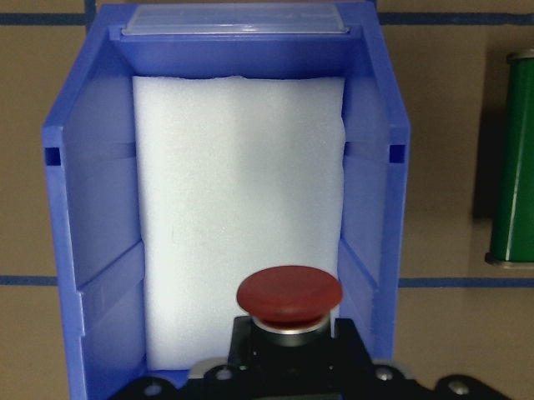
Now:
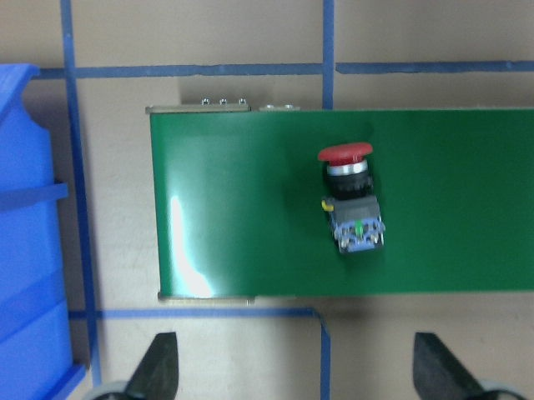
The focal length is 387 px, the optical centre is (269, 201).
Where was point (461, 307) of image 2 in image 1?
out of view
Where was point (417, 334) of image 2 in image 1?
on the gripper
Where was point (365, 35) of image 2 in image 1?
out of view
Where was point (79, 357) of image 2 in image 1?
hidden
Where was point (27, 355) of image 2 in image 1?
hidden
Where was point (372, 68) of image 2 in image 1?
out of view
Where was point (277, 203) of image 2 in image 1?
out of view
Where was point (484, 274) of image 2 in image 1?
out of view
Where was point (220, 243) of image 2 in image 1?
out of view
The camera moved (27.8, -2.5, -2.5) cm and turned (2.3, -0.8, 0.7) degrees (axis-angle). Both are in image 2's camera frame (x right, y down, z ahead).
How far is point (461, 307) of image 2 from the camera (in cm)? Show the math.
In image 1: out of view, so can't triangulate
Depth by eye ≈ 39.3 cm
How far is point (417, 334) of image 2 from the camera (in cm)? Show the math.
In image 1: it moves with the camera, so can't triangulate
Depth by eye ≈ 14.3 cm
